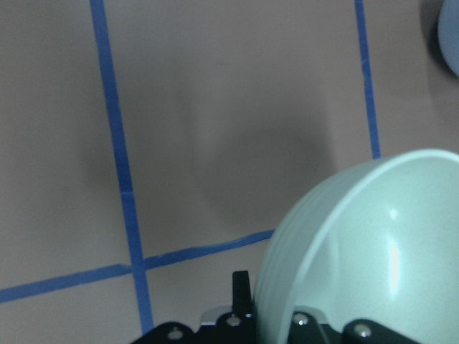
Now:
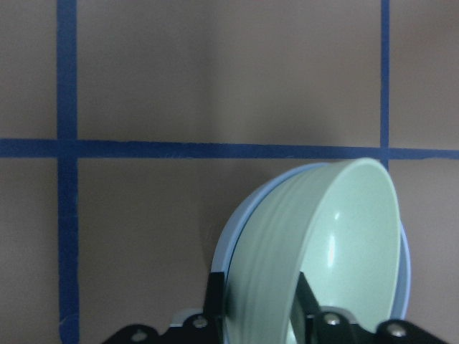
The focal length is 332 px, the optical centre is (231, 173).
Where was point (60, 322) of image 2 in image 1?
[361, 62]
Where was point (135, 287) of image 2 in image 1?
[393, 46]
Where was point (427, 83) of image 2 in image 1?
out of view
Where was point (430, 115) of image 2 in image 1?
out of view
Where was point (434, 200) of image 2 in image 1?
out of view
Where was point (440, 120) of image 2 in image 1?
out of view
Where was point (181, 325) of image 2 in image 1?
on the gripper
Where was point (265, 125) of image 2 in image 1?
out of view
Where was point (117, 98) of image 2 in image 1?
out of view
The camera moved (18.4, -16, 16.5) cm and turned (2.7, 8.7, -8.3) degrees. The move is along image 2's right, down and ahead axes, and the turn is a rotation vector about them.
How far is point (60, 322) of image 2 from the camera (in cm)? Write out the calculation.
Match in image 1: (361, 62)
Lens distortion: small
Without the rotation = (361, 62) rotated by (-2.7, -8.7, 8.3) degrees = (317, 99)
Parallax in x = 317 - 60 = 257 px
Pixels from centre = 317 - 231 = 86 px
Depth = (focal length * move right - pixels from centre * move ahead) / parallax = (332 * 18.4 - 86 * 16.5) / 257 = (6108.8 - 1419) / 257 = 4689.8 / 257 = 18.2 cm
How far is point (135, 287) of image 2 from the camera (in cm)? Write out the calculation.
Match in image 1: (393, 46)
Lens distortion: small
Without the rotation = (393, 46) rotated by (-2.7, -8.7, 8.3) degrees = (347, 90)
Parallax in x = 347 - 135 = 212 px
Pixels from centre = 347 - 231 = 116 px
Depth = (focal length * move right - pixels from centre * move ahead) / parallax = (332 * 18.4 - 116 * 16.5) / 212 = (6108.8 - 1914) / 212 = 4194.8 / 212 = 19.8 cm
